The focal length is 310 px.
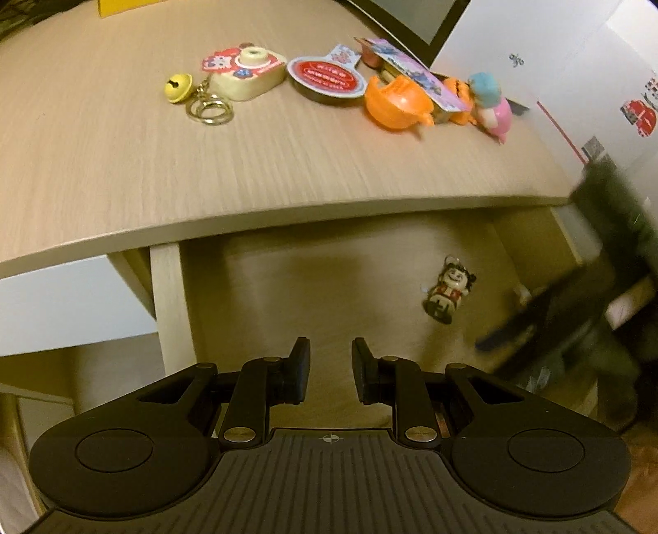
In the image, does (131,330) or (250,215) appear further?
(131,330)

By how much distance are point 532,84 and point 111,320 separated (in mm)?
514

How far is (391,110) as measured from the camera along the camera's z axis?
0.598ft

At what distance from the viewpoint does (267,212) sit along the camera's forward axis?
0.150 meters

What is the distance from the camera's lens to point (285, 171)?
0.160 m

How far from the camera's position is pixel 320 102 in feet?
0.641

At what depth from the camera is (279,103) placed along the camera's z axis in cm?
18.5

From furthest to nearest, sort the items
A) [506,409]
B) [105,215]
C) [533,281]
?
[533,281]
[105,215]
[506,409]

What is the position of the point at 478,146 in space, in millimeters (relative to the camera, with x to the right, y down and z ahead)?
(138, -117, 237)

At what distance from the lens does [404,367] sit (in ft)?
0.306

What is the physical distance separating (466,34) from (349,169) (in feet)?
0.668

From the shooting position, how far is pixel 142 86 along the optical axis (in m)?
0.164

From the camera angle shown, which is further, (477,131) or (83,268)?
(477,131)

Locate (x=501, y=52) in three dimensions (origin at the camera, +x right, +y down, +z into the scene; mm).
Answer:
(184, -234, 220)

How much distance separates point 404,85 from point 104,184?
0.198m

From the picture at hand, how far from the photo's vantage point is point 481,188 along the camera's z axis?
0.208 metres

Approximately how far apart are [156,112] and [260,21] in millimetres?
202

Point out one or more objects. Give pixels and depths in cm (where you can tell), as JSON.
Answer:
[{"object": "small figurine keychain", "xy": [446, 291]}, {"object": "orange shell", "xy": [397, 102], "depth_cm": 17.9}, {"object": "open wooden drawer", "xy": [309, 287]}, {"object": "pink doll", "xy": [491, 107], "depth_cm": 22.5}, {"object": "red round packet", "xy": [326, 78], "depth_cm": 18.8}]
